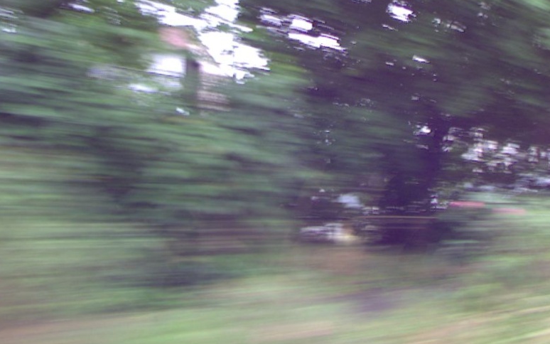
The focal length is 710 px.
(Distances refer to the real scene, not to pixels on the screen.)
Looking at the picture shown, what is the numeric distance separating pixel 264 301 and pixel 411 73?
3169 millimetres

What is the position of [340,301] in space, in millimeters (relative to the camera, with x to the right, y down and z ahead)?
(642, 1231, 6936)

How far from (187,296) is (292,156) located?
190cm

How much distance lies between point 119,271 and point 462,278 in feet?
10.6

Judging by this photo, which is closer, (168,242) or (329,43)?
(168,242)

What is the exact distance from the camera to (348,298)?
7141 millimetres

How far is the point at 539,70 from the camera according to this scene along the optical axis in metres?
7.61

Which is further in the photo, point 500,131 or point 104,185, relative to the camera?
point 500,131

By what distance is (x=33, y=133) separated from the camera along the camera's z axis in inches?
250

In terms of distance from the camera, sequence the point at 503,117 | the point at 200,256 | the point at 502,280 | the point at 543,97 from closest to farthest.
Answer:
the point at 502,280
the point at 200,256
the point at 543,97
the point at 503,117

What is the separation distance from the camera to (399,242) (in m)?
10.9

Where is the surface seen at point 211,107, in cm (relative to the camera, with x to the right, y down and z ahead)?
(-64, -62, 713)

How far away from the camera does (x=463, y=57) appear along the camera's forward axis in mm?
8187

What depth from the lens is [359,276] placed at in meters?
8.28

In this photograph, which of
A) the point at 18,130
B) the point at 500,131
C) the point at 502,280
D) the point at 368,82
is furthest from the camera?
the point at 500,131

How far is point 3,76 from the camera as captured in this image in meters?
6.28

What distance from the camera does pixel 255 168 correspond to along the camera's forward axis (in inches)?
292

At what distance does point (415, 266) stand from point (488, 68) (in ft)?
8.37

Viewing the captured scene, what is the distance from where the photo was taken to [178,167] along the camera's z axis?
673 cm

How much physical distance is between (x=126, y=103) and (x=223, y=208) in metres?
1.41

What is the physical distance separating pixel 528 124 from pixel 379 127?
594 centimetres

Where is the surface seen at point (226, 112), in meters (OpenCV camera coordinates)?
(-0.49, -0.58, 7.19)

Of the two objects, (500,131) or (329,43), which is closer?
(329,43)
